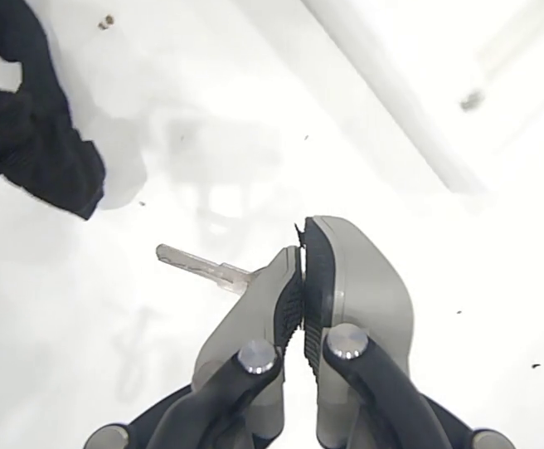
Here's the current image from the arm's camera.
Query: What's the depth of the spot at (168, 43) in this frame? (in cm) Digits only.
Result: 24.9
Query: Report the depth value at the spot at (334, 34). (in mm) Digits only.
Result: 250
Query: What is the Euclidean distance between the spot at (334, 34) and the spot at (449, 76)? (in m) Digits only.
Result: 0.076
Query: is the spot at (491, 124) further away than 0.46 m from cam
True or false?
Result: False.
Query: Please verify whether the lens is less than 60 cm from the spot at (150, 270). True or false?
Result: True.
